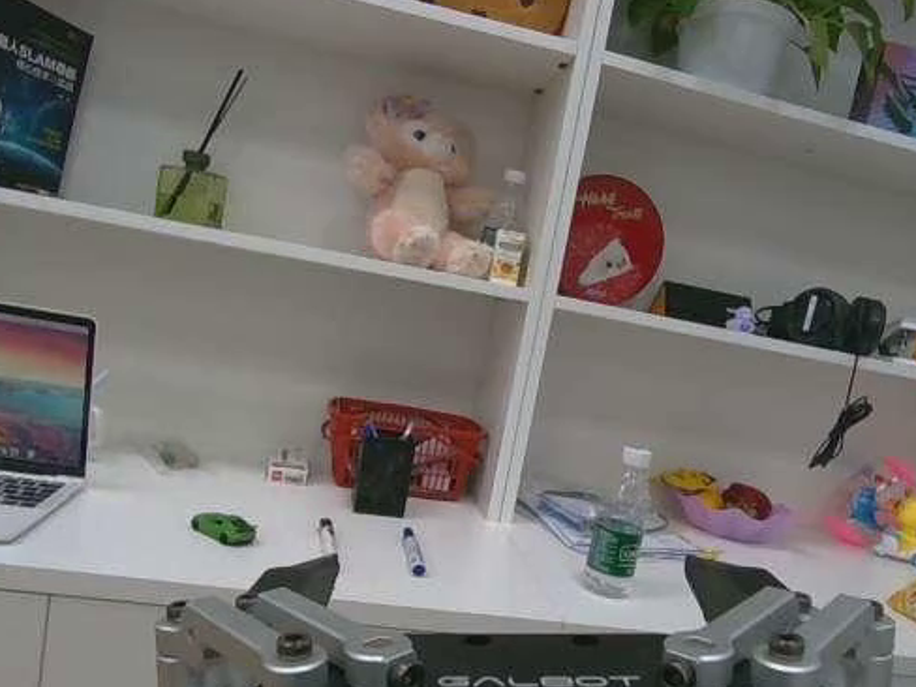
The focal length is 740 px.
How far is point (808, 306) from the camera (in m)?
1.117
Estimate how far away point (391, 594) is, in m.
0.726
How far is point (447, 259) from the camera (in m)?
1.001
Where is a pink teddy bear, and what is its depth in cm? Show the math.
Position in the image: (413, 166)
Endpoints: (355, 186), (468, 186)
Size in the image = 468 - 355 = 113 px
Physical size ≈ 17.0 cm
Distance = focal length * physical size / size in the image = 740 * 17.0 / 113 = 111.3 cm
